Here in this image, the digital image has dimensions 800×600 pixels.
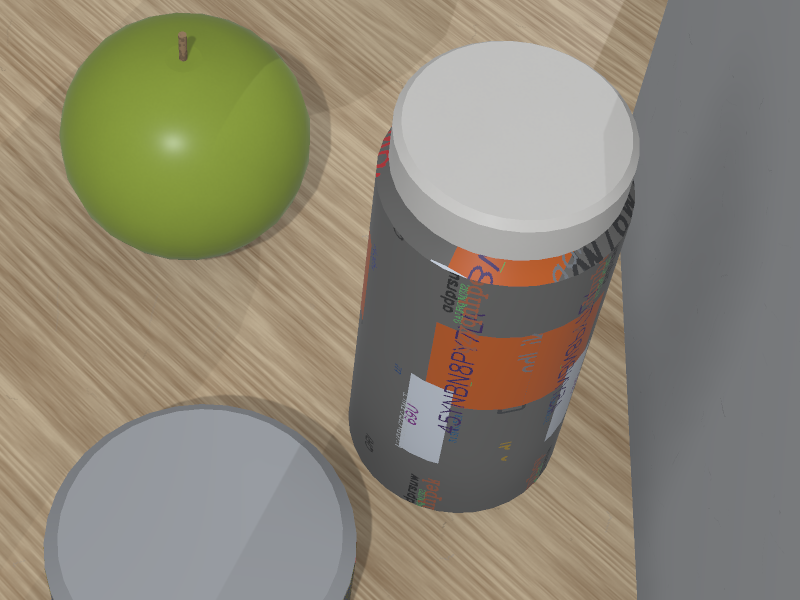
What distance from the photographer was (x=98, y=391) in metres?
0.494

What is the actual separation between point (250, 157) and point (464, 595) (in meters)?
0.145

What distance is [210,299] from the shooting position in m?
0.517

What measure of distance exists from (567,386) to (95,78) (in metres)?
0.171

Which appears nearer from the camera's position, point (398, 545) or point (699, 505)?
point (699, 505)

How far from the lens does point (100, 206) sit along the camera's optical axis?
1.595ft

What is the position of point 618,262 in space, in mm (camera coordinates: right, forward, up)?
(74, 539, 13)

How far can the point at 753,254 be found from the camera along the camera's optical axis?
1.220 ft

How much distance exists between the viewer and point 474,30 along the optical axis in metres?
0.595

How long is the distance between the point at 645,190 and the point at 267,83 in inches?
4.91

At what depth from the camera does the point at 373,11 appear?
23.47 inches

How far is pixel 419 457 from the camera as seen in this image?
452 millimetres

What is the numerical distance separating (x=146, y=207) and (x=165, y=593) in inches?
4.75

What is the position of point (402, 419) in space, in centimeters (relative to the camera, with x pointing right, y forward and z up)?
(0.1, 44.1, -3.3)

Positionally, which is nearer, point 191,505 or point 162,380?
point 191,505

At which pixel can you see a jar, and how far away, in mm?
(486, 269), 376 mm

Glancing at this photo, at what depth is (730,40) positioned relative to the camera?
0.411m

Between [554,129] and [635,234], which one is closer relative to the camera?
[554,129]
